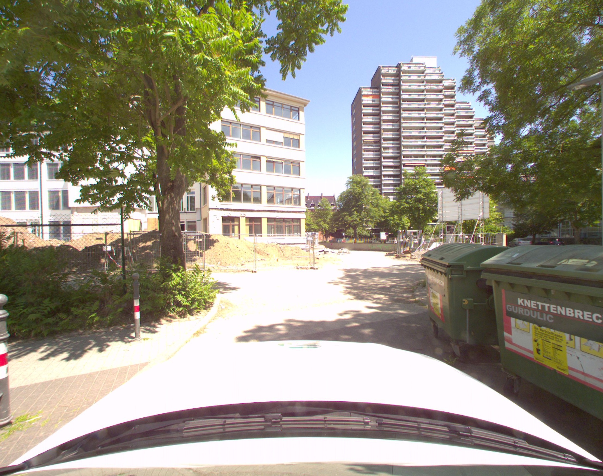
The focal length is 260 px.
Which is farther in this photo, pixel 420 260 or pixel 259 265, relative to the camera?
pixel 259 265

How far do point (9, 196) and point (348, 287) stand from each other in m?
50.9

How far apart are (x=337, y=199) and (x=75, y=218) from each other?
124 ft

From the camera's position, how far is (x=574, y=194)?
43.2 feet

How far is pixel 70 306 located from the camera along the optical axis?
488 centimetres

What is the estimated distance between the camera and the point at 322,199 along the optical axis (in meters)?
56.5

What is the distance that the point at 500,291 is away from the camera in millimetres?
2616

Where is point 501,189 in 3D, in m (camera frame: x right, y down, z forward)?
(7.76, -1.88, 10.43)

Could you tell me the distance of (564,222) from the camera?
4611cm

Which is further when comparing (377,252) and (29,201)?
(29,201)

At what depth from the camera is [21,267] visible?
14.7 feet

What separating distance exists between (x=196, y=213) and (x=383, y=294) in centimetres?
3373

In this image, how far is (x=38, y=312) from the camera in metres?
4.39

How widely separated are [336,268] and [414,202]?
2376cm

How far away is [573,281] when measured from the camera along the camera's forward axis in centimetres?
195

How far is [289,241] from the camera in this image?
118 ft

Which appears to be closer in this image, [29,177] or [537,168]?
[537,168]

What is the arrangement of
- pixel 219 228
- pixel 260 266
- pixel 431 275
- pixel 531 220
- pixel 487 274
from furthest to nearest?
1. pixel 531 220
2. pixel 219 228
3. pixel 260 266
4. pixel 431 275
5. pixel 487 274

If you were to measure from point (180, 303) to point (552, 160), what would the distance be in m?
13.5

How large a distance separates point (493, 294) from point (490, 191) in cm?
988

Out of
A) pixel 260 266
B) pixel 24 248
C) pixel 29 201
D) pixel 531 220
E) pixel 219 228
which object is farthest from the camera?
pixel 531 220

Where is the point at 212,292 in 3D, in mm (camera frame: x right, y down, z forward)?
(-2037, 1239, 5935)

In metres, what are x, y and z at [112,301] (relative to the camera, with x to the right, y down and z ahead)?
(-3.84, 1.27, 5.20)
